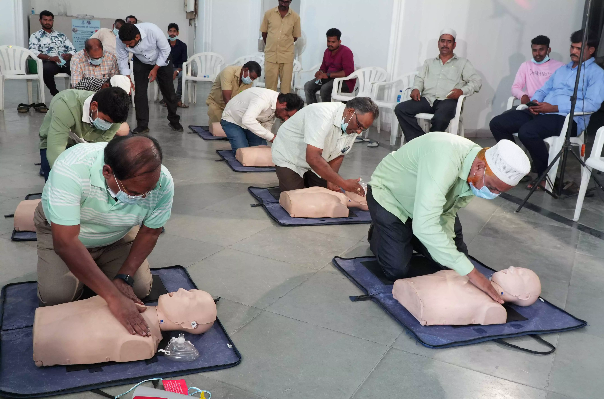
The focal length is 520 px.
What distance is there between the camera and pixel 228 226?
11.8ft

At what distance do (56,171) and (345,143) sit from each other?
2418mm

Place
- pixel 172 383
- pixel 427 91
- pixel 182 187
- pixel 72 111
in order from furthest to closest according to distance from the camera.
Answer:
pixel 427 91 > pixel 182 187 > pixel 72 111 > pixel 172 383

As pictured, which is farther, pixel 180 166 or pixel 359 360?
pixel 180 166

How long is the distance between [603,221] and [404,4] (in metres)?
3.95

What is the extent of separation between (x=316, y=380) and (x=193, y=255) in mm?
1311

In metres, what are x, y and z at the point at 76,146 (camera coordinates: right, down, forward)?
(-0.90, -0.21, 2.07)

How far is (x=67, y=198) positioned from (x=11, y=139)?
4195mm

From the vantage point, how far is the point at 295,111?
14.9 feet

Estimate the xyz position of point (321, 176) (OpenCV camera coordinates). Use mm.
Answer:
(143, -171, 3783)

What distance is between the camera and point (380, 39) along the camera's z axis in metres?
7.46

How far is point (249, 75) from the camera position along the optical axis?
5.84 m

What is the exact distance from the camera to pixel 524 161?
2256mm

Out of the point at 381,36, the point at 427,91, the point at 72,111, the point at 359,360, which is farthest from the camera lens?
the point at 381,36

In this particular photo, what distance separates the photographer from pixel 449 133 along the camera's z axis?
2553 mm

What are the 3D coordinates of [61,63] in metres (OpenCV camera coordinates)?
(-3.55, -2.00, 7.64)

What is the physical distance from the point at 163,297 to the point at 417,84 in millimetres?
4875

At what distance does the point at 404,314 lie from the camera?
257cm

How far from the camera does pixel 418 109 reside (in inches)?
240

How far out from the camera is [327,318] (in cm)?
251

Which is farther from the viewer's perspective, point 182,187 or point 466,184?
point 182,187

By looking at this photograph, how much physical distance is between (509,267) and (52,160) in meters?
2.80

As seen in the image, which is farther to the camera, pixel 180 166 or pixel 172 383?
pixel 180 166
